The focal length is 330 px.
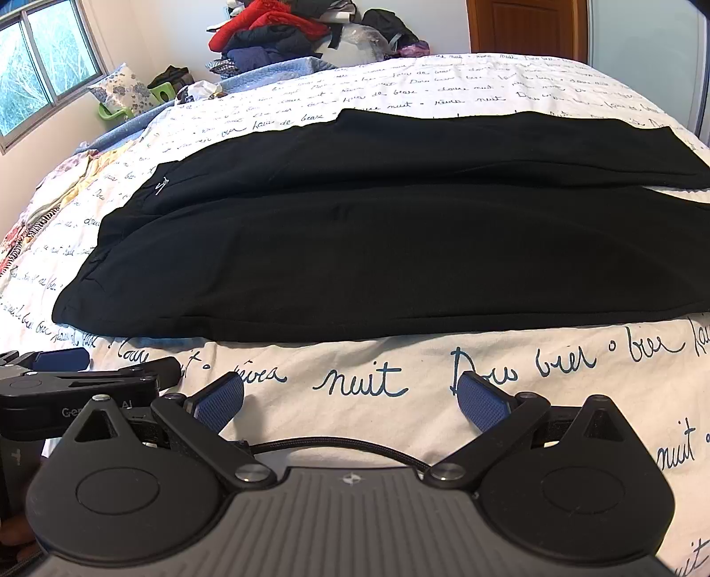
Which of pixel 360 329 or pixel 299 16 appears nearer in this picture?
pixel 360 329

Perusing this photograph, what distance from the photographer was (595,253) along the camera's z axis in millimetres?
187

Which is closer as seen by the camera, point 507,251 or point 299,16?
point 507,251

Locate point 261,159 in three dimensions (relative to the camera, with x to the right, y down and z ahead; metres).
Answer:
(-0.098, -0.150, 0.322)

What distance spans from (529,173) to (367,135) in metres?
0.163

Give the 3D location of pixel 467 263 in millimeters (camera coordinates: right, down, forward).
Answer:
(73, -24, 205)

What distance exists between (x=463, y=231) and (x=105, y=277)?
0.341 metres

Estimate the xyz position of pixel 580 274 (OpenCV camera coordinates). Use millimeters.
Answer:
(148, -17, 181)

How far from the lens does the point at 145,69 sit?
191.8 centimetres

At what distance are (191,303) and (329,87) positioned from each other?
55.3cm

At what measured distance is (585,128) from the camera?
0.300 m

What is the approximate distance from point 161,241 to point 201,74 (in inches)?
113.24

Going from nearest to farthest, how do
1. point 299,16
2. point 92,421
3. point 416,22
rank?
point 92,421 → point 299,16 → point 416,22

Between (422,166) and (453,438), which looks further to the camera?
(422,166)

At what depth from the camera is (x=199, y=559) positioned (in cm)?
3.3

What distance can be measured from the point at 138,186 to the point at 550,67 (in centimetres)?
85.3

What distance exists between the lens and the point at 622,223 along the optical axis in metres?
0.199

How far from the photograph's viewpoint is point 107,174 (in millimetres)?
521

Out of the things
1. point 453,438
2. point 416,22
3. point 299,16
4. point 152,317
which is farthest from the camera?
point 416,22

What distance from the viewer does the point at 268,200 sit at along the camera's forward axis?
29.1 centimetres

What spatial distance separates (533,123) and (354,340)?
33.9 centimetres

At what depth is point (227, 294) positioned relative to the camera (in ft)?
0.740

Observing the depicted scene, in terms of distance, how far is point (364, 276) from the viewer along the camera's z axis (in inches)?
8.39
